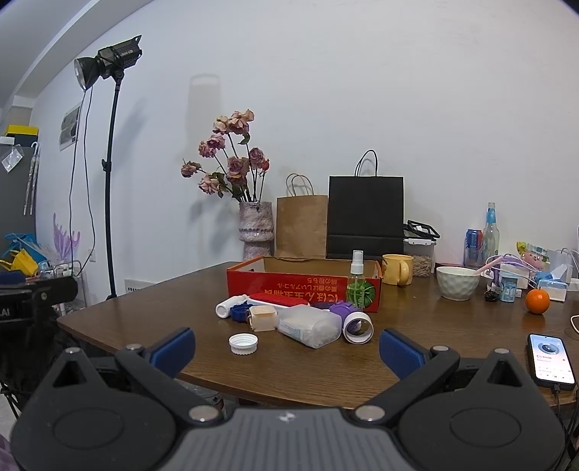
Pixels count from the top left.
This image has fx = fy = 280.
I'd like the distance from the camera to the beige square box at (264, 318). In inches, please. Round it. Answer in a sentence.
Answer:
From the lens, the beige square box at (264, 318) is about 18 in away.
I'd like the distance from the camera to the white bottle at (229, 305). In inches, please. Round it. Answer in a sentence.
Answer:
From the lens, the white bottle at (229, 305) is about 20 in away.
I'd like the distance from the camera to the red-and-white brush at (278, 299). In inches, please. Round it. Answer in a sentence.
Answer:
From the lens, the red-and-white brush at (278, 299) is about 21 in away.
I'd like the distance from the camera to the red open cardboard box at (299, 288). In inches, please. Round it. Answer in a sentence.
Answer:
From the lens, the red open cardboard box at (299, 288) is about 23 in away.
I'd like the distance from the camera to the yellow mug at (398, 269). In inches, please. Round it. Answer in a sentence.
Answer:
From the lens, the yellow mug at (398, 269) is about 29 in away.
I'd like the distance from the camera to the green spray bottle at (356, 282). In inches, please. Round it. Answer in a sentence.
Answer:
From the lens, the green spray bottle at (356, 282) is about 19 in away.
